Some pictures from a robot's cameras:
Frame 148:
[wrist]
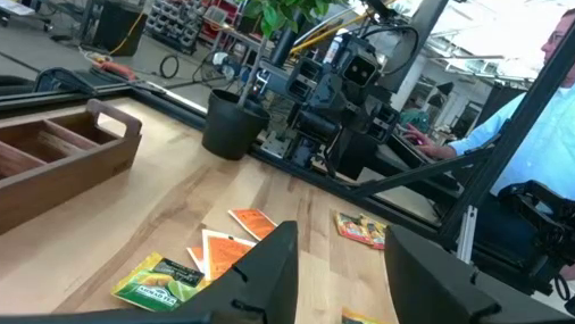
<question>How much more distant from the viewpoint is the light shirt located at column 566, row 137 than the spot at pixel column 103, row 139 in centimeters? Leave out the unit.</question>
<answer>41.9</answer>
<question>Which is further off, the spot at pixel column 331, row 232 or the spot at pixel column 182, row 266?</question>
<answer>spot at pixel column 331, row 232</answer>
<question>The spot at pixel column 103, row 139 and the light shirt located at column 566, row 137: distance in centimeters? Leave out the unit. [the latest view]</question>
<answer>107.9</answer>
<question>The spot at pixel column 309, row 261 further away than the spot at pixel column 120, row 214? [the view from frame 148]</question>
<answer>yep</answer>
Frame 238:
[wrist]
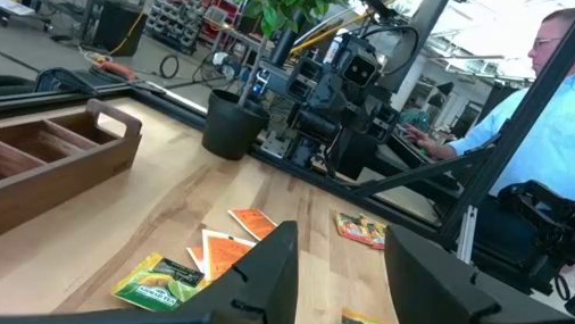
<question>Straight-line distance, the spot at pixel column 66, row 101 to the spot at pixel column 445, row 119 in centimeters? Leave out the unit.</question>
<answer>371.9</answer>
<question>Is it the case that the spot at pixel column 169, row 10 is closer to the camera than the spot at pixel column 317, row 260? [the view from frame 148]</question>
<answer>nope</answer>
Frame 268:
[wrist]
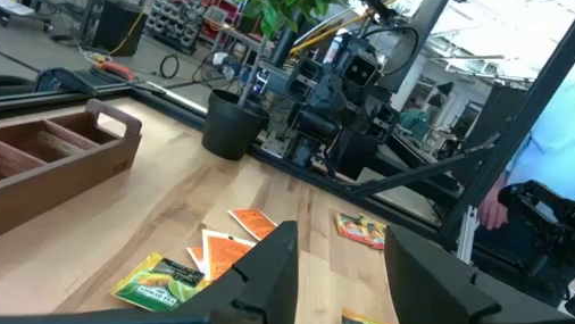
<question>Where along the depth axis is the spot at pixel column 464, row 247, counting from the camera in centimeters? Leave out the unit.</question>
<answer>59.6</answer>
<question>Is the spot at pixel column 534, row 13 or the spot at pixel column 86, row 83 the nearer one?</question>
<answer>spot at pixel column 86, row 83</answer>
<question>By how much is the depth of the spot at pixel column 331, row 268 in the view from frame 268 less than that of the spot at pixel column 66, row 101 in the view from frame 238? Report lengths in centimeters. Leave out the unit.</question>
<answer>10.1</answer>
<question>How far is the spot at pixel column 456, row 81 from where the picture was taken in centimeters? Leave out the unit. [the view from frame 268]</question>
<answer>354.9</answer>
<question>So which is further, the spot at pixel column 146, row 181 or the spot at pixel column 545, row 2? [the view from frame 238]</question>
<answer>spot at pixel column 545, row 2</answer>
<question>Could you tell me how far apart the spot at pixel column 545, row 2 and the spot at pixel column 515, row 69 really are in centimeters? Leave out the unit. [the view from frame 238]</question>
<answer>65.5</answer>
